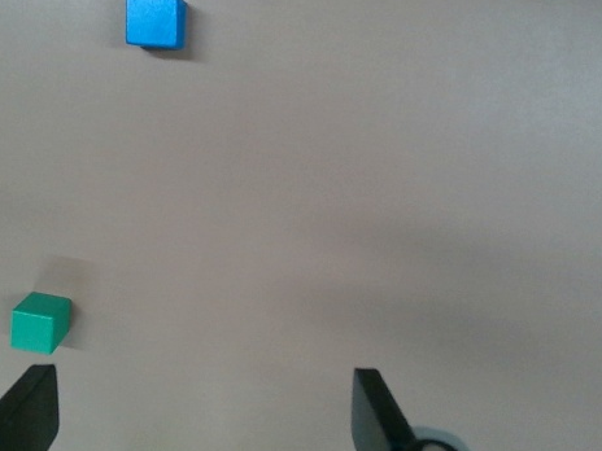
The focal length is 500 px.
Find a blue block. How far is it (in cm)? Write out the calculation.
Pixel: (155, 26)
Edges: (126, 18), (185, 21)
Span in pixels = sqrt((185 - 126)^2 + (21 - 18)^2) = 59 px
Actual span: about 5.6 cm
Distance = focal length * actual span / span in pixels = 500 * 5.6 / 59 = 47.5 cm
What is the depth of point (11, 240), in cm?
59.5
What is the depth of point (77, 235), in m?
0.589
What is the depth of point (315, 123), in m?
0.543
